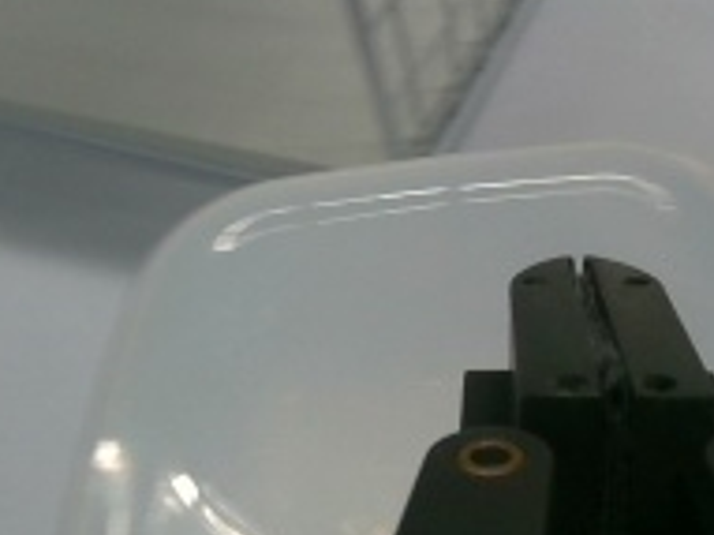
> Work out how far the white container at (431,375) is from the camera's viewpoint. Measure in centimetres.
22.0
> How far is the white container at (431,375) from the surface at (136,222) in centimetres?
12.1
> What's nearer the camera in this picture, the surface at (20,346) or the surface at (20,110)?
surface at (20,346)
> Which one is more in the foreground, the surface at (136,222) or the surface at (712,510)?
surface at (712,510)
